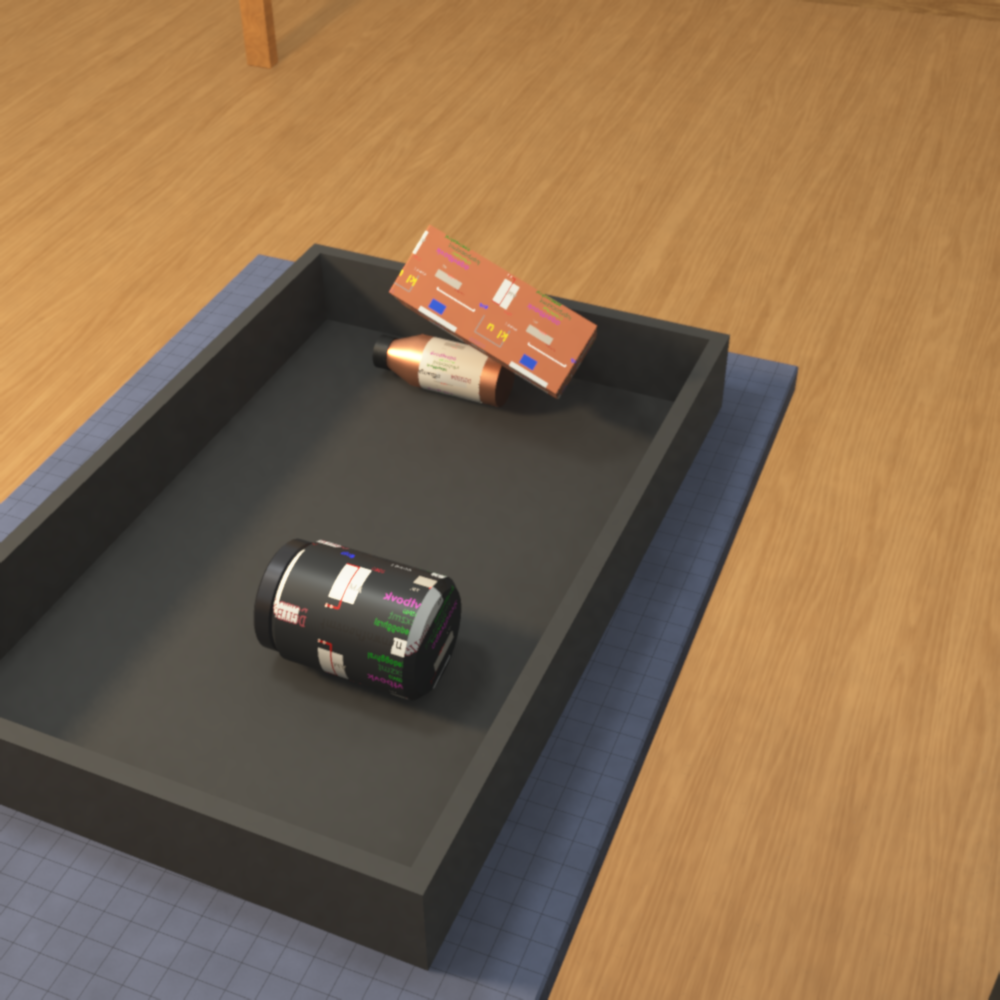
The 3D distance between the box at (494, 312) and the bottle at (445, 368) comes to 4.7 inches.
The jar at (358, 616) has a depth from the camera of 36.5 inches.
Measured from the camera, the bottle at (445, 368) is 47.9 inches away.
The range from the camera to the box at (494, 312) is 43.7 inches.
